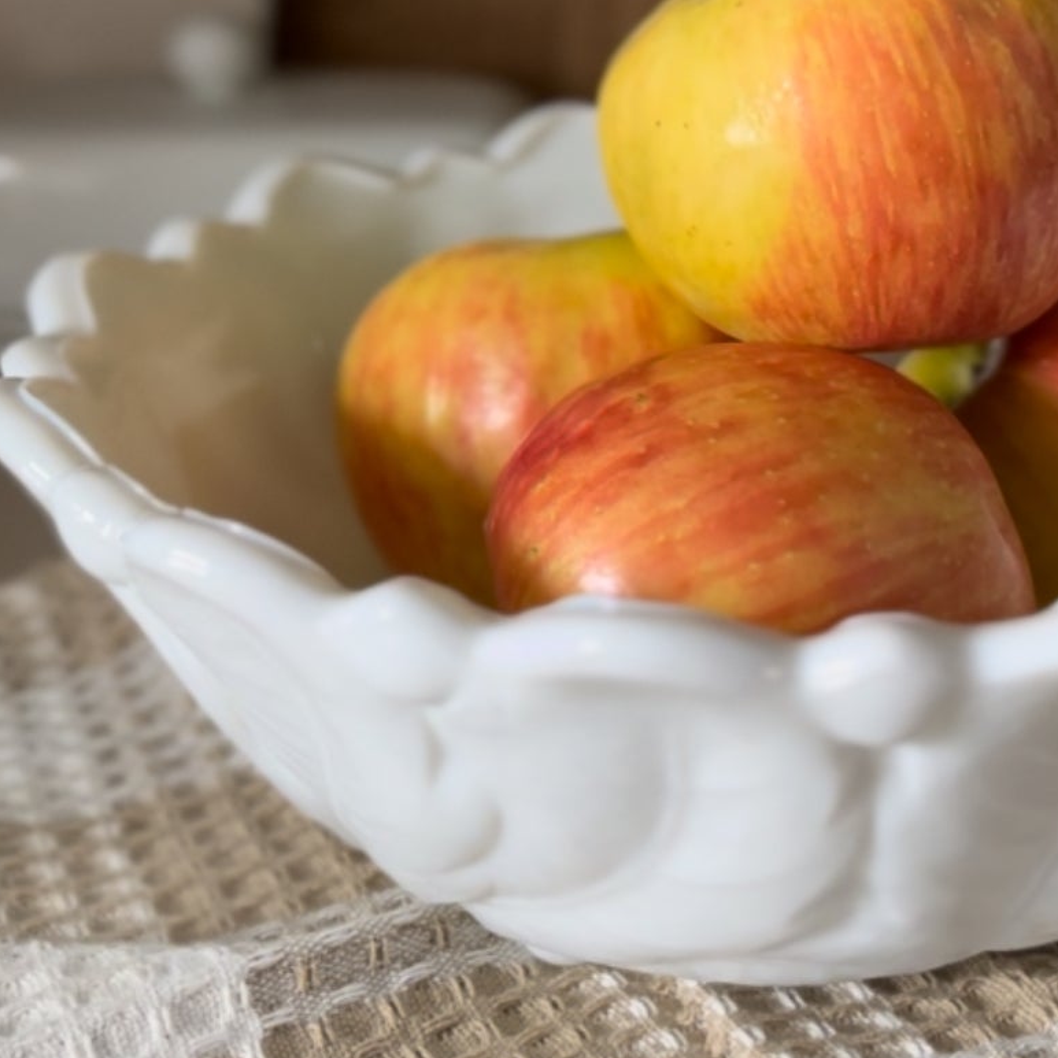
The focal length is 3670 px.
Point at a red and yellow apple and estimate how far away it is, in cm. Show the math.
Pixel: (755, 494)
Opposite edges: (500, 483), (1005, 510)
Size in the image = sqrt((1005 - 500)^2 + (510 - 483)^2) = 506 px
True size: about 7.7 cm
Depth = focal length * true size / size in the image = 3670 * 7.7 / 506 = 55.8 cm
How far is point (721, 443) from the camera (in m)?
0.56
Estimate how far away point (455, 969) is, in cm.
59.0
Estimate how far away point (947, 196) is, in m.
0.60
